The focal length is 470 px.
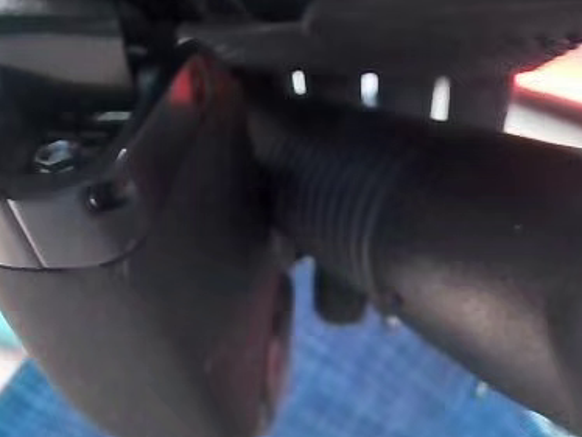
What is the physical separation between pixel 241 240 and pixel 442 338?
36 millimetres

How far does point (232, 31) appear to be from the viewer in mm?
64

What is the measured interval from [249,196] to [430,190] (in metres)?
0.031

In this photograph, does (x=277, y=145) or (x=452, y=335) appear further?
(x=277, y=145)

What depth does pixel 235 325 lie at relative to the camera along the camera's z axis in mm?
82

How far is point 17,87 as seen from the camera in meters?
0.065

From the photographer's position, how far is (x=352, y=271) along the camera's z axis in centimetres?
7.7

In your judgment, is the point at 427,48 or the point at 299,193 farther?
the point at 299,193

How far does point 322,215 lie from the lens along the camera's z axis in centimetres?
8.0

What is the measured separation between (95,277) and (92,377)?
0.073 ft

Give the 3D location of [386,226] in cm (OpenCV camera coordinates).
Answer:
(1.5, 0.1, 7.1)

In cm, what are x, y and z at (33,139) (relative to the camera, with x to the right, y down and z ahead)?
(-3.4, -1.1, 6.8)

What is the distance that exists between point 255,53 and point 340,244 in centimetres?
3.2

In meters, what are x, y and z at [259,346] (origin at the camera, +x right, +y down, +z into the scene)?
(-0.006, 0.024, 0.090)

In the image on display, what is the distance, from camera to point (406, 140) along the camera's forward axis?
0.251 feet

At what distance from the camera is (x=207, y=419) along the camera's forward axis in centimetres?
8.3

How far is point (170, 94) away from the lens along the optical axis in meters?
0.063

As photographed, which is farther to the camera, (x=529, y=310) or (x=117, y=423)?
(x=117, y=423)

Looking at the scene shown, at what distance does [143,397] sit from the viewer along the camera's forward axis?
0.078m

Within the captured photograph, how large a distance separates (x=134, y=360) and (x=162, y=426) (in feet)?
0.058
